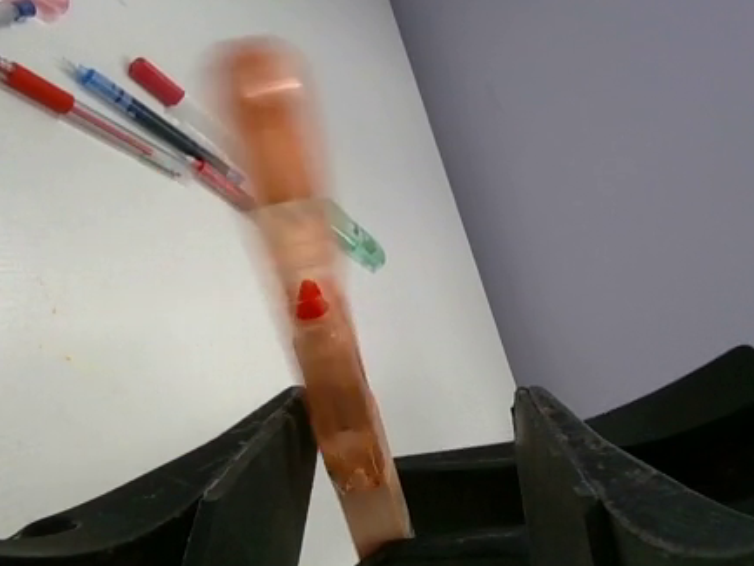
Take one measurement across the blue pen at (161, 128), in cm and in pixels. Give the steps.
True span ≈ 11.2 cm
Edges: (70, 65), (239, 182)
Apparent span = √((239 − 70)² + (182 − 65)²) = 206 px
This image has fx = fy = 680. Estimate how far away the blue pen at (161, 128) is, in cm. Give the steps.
Depth = focal length × true span ÷ apparent span = 680 × 11.2 ÷ 206 = 37.0 cm
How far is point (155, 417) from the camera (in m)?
0.325
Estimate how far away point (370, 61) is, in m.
0.700
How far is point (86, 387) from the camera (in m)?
0.296
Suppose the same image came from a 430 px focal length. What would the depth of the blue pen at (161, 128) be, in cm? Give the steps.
Depth = focal length × true span ÷ apparent span = 430 × 11.2 ÷ 206 = 23.4 cm
